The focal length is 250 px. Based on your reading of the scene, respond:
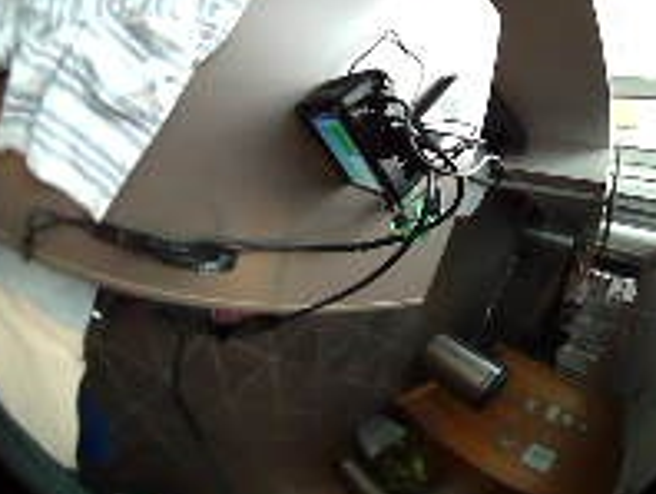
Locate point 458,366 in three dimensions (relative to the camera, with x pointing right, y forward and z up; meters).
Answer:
(1.207, 2.276, -1.207)

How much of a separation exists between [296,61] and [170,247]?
28.8 centimetres

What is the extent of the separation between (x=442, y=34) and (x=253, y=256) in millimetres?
534

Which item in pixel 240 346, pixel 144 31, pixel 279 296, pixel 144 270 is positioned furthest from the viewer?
pixel 240 346

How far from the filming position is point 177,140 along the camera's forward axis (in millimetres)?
260

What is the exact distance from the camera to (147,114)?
0.719 ft

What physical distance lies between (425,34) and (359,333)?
1.966 meters

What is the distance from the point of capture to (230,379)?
1.588 m

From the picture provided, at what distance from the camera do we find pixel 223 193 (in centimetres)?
31.9

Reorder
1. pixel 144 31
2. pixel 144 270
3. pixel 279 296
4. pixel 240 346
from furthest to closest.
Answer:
pixel 240 346, pixel 279 296, pixel 144 270, pixel 144 31

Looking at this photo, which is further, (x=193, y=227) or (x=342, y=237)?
(x=342, y=237)

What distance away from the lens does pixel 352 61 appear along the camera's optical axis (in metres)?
0.305

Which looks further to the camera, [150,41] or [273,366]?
[273,366]

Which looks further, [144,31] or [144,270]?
[144,270]

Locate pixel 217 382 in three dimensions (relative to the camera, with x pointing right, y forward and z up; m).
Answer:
(-0.689, 1.550, -0.918)

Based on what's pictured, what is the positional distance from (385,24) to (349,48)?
8.7 cm

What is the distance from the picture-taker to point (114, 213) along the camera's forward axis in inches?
10.30

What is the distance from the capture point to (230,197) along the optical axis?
325mm

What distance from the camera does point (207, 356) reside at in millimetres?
1440

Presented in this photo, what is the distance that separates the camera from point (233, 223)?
0.344 m

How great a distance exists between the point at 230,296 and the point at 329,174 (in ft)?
0.800

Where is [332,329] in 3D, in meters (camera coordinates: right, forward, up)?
(0.034, 1.839, -0.589)

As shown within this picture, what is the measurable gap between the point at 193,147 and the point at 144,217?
0.366ft
